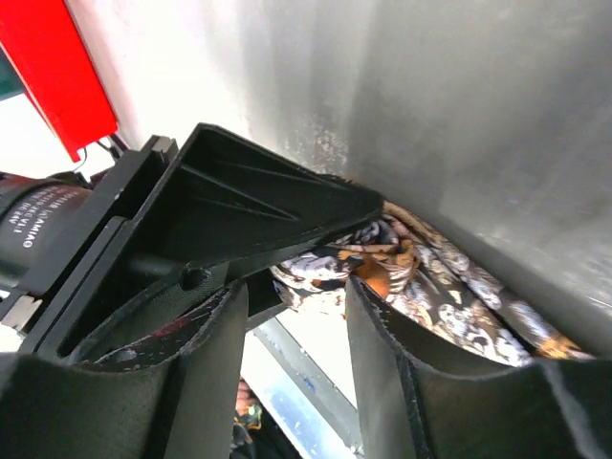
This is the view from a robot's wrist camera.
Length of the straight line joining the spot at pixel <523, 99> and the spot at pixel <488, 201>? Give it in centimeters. ~3.4 cm
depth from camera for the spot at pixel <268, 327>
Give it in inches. ~17.0 in
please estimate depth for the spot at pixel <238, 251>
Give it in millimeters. ~129 mm
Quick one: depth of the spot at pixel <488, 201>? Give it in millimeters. ~118 mm
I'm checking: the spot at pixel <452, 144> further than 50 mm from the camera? yes
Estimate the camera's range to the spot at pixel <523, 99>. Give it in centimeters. ~9.4 cm
